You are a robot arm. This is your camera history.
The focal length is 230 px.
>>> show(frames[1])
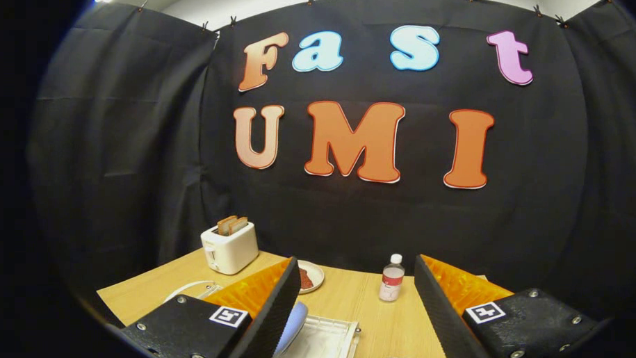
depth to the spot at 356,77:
74 cm.
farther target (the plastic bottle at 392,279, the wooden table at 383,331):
The plastic bottle.
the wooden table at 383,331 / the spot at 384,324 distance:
3 cm.
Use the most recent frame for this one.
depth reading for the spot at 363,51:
71 cm.
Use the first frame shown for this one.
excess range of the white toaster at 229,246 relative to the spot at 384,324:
22 cm.
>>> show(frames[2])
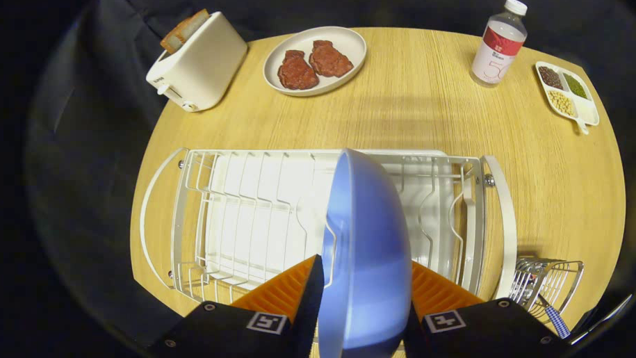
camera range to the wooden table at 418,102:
30 cm.
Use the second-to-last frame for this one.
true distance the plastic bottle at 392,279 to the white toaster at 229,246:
50 cm.
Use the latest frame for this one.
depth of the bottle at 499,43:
17 cm.
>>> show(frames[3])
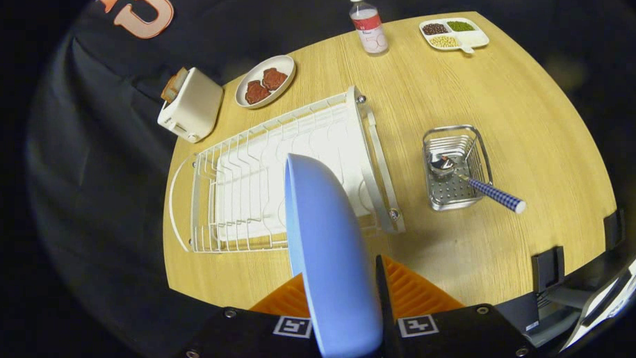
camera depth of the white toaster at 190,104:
52 cm.
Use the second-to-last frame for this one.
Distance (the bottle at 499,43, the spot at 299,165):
34 cm.
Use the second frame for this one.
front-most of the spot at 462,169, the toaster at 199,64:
The spot at 462,169.
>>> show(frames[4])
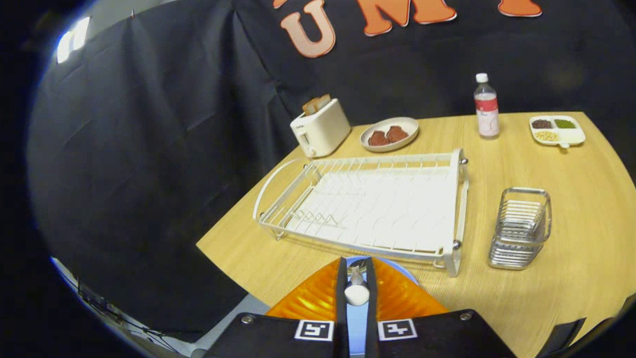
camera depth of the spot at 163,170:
86 cm.
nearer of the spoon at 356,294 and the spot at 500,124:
The spoon at 356,294.
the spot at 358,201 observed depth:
48 cm.
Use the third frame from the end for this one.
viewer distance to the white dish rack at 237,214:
33 cm.
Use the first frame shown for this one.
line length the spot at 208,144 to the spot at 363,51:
88 cm.
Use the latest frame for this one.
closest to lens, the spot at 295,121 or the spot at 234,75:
The spot at 295,121.
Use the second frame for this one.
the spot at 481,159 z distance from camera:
18 cm.
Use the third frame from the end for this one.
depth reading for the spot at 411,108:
30 cm.
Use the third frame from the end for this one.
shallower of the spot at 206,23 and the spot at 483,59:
The spot at 483,59.
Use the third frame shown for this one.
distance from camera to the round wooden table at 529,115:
25 cm.
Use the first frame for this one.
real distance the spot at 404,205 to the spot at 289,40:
92 cm.
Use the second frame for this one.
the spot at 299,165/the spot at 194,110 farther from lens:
The spot at 194,110.
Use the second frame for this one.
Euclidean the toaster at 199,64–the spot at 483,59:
48 cm.
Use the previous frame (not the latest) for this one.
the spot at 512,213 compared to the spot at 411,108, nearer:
The spot at 512,213.
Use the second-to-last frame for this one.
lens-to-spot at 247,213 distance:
45 cm.
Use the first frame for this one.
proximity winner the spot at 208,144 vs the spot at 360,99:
The spot at 360,99.
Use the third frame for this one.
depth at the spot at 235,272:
43 cm.
